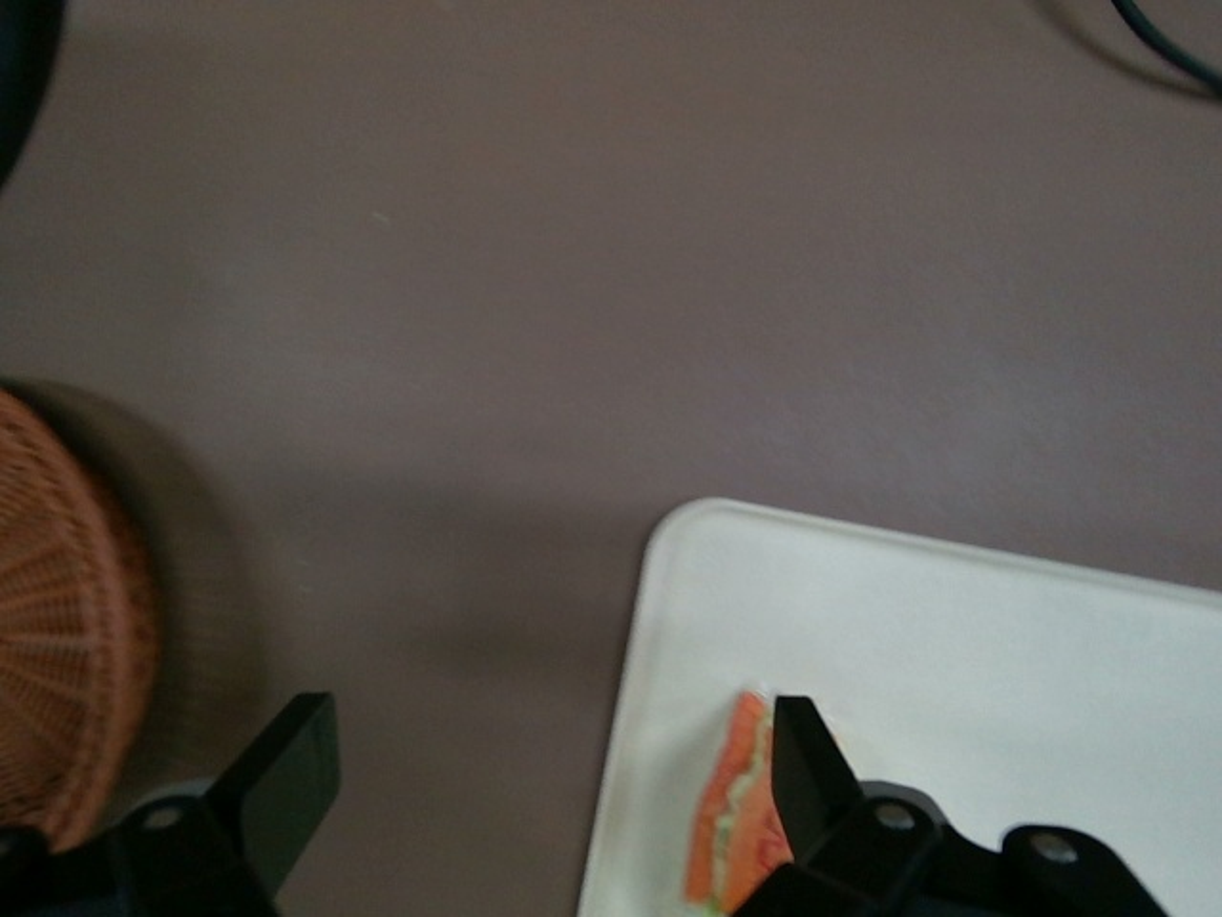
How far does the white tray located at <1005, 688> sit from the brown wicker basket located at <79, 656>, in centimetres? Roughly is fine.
46cm or so.
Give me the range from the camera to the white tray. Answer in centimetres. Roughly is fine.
34cm.
